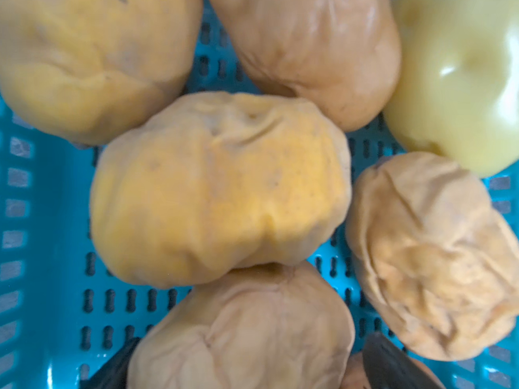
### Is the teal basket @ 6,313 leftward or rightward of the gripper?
Confirmed: left.

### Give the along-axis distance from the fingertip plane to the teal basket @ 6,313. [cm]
That'd be 0.8 cm.

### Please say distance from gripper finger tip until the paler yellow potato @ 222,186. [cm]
6.3 cm.

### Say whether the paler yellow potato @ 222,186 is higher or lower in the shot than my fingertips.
In the shot, the paler yellow potato @ 222,186 appears higher than the fingertips.

